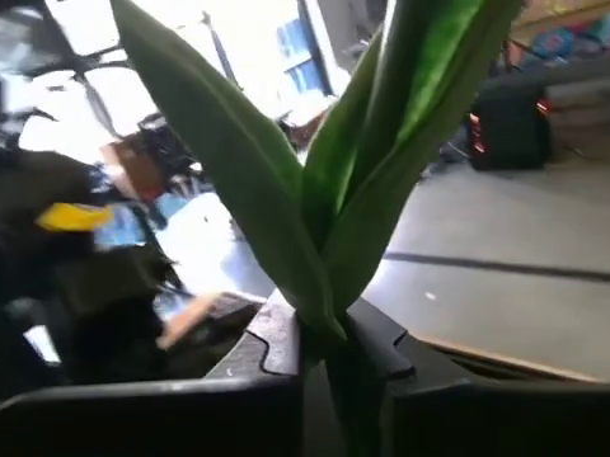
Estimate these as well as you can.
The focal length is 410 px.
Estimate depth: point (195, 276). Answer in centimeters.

320.4 centimeters

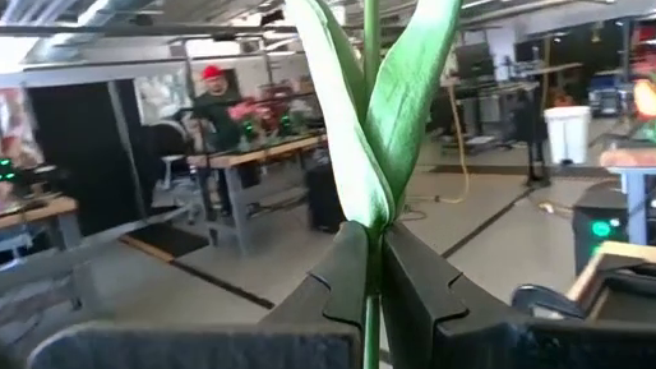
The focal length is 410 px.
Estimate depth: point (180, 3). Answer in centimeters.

498.1 centimeters

